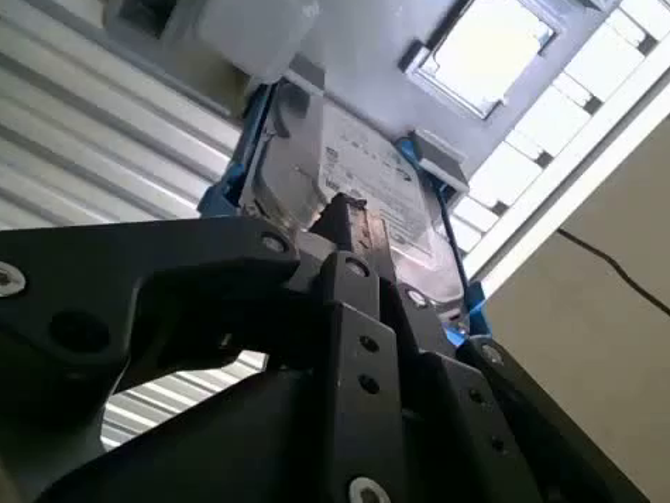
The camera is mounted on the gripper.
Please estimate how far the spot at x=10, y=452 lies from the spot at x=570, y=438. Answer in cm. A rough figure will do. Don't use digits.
Nine centimetres.
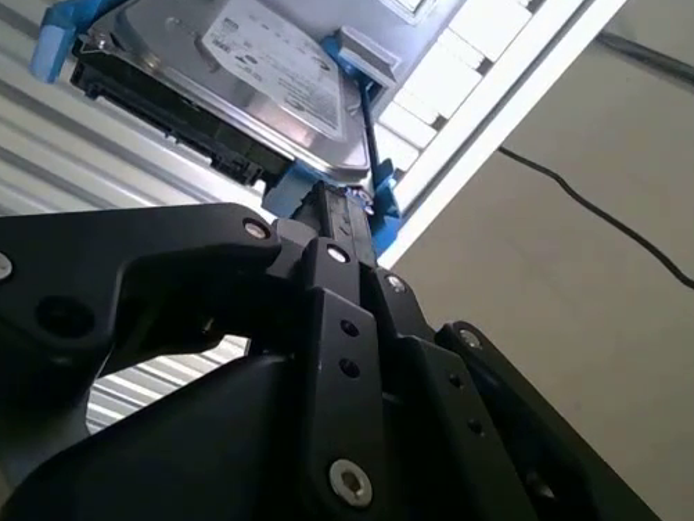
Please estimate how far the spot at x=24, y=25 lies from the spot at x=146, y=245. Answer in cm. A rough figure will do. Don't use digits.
Twenty-seven centimetres.
